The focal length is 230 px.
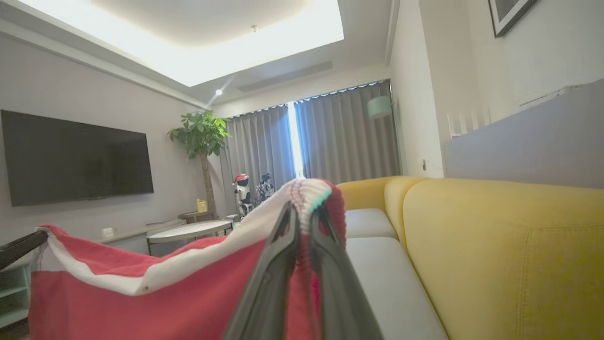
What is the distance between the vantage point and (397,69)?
280.2cm

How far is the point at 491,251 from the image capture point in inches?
15.66

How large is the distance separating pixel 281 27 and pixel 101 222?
2639mm

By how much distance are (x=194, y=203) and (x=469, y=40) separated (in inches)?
139.07

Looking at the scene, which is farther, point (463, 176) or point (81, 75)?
point (81, 75)

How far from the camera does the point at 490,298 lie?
38.5cm

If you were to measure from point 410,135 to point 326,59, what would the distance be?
67.88 inches

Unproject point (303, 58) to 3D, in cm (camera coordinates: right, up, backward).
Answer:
(1.7, 182.7, -321.4)

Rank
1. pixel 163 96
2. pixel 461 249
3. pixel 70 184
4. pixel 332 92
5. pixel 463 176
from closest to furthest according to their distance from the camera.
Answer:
pixel 461 249 → pixel 463 176 → pixel 70 184 → pixel 163 96 → pixel 332 92

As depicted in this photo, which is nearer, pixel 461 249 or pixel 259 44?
pixel 461 249

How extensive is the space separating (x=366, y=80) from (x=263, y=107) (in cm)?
175.2

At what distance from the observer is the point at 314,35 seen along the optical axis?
99.96 inches

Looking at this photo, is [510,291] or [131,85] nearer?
[510,291]

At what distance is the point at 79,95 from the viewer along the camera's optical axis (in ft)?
7.22

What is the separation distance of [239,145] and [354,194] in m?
2.38

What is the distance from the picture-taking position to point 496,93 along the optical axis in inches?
51.72

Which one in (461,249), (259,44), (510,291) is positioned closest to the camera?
(510,291)

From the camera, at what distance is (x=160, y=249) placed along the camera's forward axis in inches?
94.81

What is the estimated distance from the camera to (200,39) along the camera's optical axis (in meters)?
2.39

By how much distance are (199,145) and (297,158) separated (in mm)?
1521

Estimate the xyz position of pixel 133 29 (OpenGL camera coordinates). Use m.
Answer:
(-1.597, 1.520, -2.114)

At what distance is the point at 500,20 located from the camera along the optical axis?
1106 mm

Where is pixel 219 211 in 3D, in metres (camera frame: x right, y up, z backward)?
(-1.385, -0.373, -3.862)
